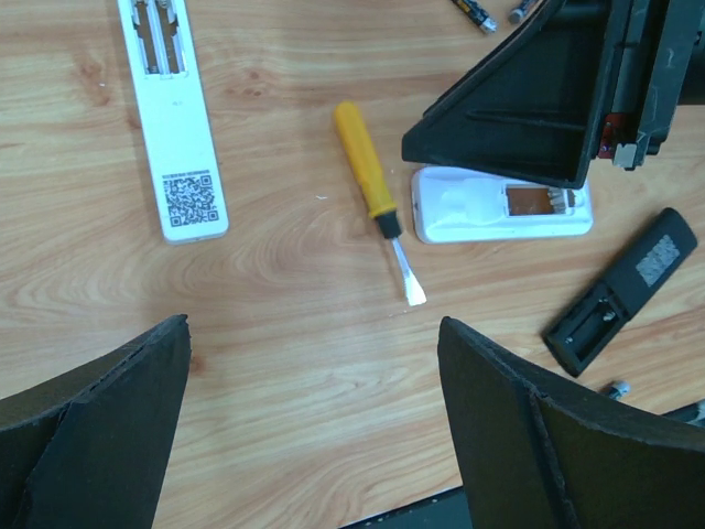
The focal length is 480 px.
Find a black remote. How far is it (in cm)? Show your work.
Location: (621, 288)
Edge pixels: (601, 272), (640, 308)
Apparent size = √((640 − 601)² + (308 − 272)²) = 53 px
Physical size ≈ 3.9 cm
Distance = focal length × physical size ÷ apparent size = 480 × 3.9 ÷ 53 = 35.3 cm
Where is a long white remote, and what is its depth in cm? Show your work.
Location: (172, 121)
Edge pixels: (141, 124), (206, 110)
Apparent size = √((206 − 141)² + (124 − 110)²) = 66 px
Physical size ≈ 3.5 cm
Distance = focal length × physical size ÷ apparent size = 480 × 3.5 ÷ 66 = 25.5 cm
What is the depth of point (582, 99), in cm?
17.9
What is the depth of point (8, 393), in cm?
24.3
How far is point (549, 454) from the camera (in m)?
0.079
